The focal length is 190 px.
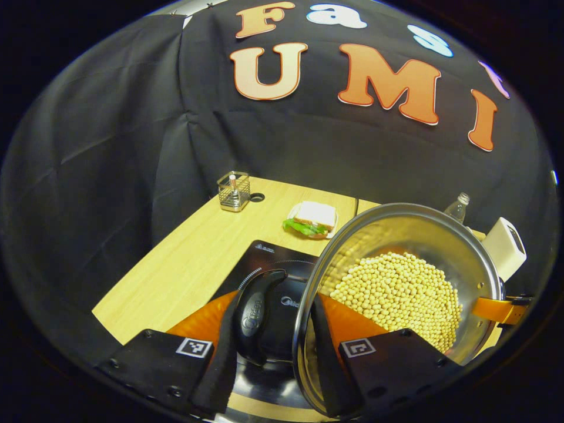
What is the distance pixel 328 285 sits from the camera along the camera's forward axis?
0.165 m

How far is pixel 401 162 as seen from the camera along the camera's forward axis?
50.3cm

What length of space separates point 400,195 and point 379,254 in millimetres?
511

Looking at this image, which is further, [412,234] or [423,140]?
[423,140]

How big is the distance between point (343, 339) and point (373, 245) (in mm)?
146

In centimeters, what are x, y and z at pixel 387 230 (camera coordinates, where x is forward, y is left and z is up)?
(18.8, -12.0, -2.4)

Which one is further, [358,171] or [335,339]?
[358,171]

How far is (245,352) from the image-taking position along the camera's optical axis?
0.264 ft

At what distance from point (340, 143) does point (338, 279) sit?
51.3 centimetres

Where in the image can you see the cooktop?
(275,261)

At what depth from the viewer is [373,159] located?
0.541 metres

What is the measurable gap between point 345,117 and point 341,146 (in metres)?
0.112

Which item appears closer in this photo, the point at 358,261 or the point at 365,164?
the point at 358,261

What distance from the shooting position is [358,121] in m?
0.471

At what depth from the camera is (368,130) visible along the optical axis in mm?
479

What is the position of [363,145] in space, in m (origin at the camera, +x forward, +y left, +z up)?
(0.521, -0.261, 0.237)

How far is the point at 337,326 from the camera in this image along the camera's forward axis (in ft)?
0.268

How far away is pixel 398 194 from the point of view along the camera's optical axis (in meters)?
0.583
